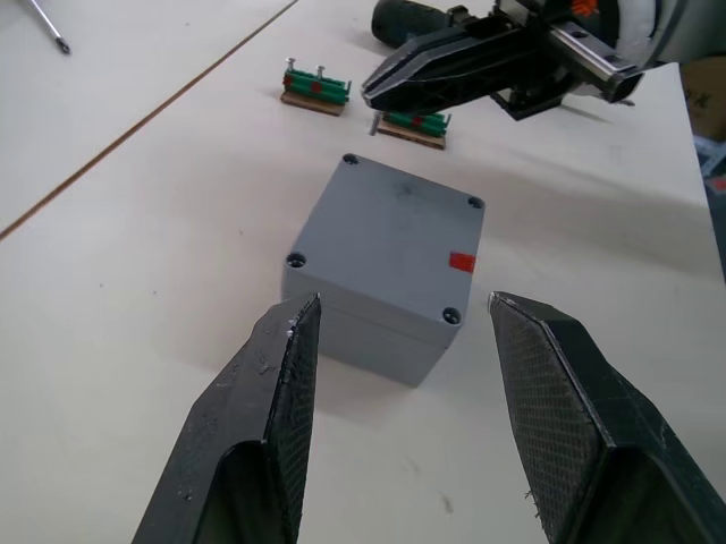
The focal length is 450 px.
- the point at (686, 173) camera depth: 37.1 centimetres
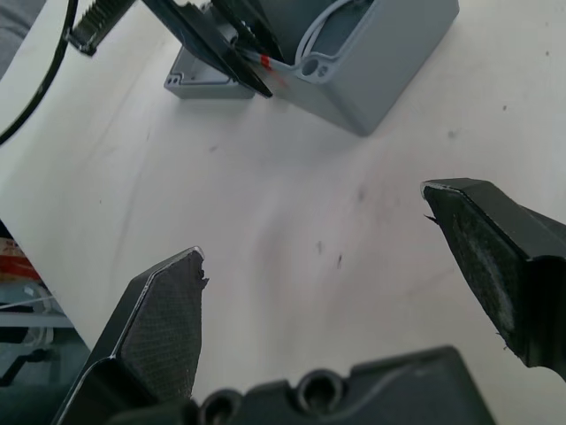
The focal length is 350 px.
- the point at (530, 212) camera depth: 6.9 centimetres
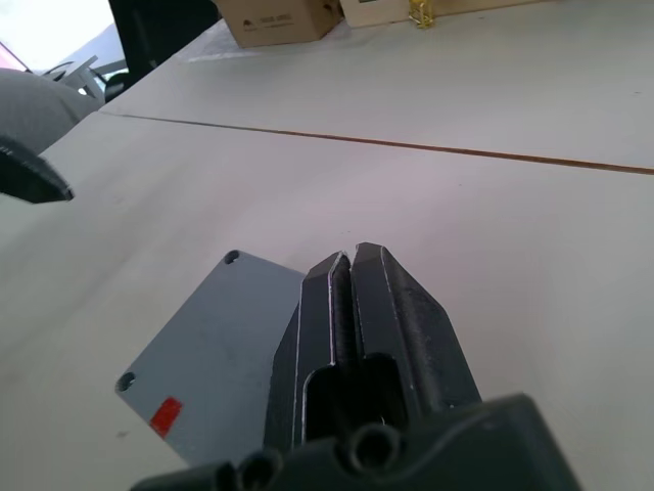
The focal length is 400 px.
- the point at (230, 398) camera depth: 11.2 centimetres
